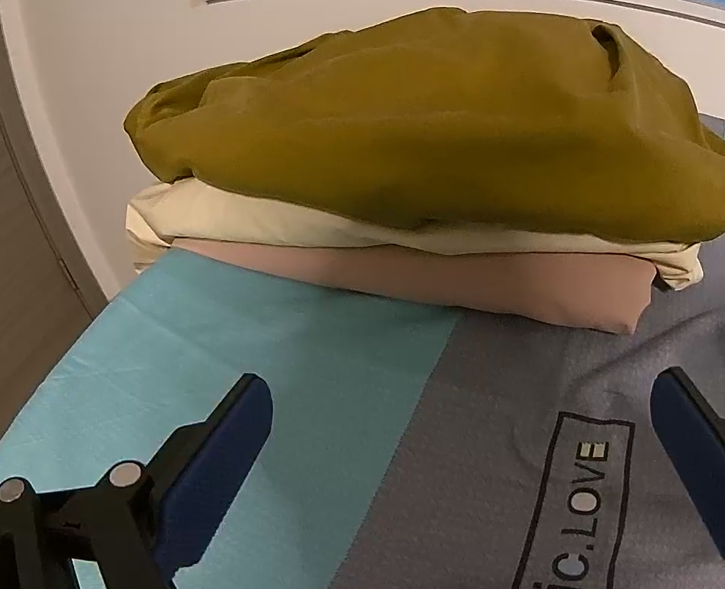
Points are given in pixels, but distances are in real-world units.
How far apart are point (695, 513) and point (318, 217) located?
0.792ft

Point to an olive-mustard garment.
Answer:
(442, 131)

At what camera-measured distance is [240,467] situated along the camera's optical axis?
0.325 ft

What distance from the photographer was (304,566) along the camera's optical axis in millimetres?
171

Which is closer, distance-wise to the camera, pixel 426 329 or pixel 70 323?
pixel 426 329

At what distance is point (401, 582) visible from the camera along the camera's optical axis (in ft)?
0.527

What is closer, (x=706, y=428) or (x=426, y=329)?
(x=706, y=428)

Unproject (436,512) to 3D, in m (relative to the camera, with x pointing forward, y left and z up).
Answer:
(0.180, -0.027, -0.092)

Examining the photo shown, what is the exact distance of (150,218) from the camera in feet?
1.128

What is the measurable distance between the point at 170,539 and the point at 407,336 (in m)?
0.192

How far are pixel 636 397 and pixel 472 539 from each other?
107 millimetres

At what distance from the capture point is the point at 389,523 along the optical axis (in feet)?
0.592

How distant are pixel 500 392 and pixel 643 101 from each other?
0.165 metres

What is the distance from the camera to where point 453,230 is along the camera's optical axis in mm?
229

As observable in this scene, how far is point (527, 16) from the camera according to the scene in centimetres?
24.6

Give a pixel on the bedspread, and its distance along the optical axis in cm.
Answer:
(320, 367), 24.4 cm

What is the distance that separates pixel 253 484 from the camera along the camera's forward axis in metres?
0.201

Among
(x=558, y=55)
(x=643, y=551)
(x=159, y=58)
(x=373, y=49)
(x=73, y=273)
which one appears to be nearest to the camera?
(x=643, y=551)

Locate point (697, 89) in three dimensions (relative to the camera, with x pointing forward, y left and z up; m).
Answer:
(0.317, -0.304, 0.186)
